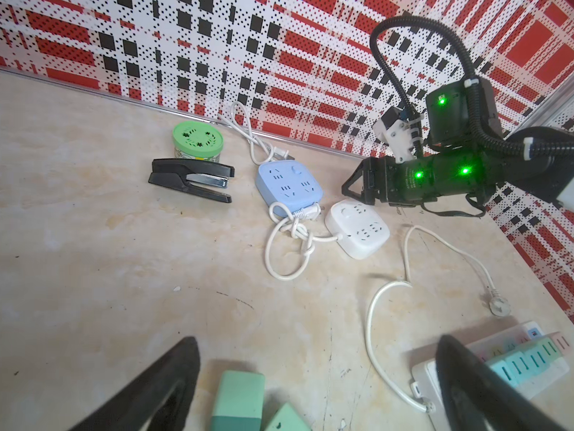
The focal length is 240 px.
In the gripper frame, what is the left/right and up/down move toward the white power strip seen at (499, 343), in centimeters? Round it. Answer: 28 to the right / 24 down
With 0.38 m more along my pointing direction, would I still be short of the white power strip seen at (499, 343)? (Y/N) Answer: N.
